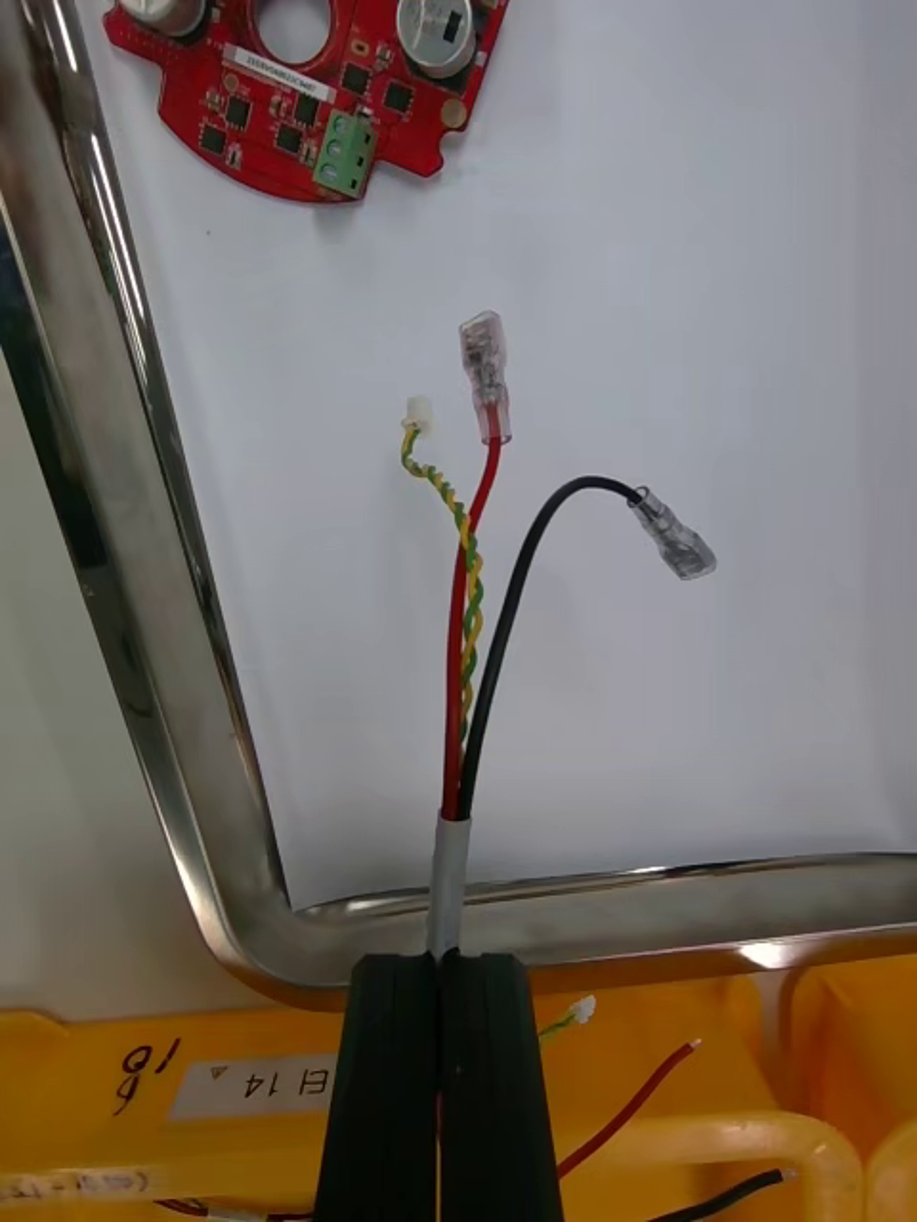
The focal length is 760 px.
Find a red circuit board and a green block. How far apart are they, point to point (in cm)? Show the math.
Red circuit board: pixel (277, 128), depth ≈ 18.1 cm
Green block: pixel (344, 159), depth ≈ 17.1 cm
Offset across the image ≈ 2.2 cm
Depth offset = 18.1 − 17.1 = 1.0 cm
Straight-line distance = √(offset across the image² + depth offset²) = √(2.2² + 1.0²) = 2.4 cm
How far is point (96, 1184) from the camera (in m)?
0.211
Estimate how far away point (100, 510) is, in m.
0.188
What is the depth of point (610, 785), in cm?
23.6
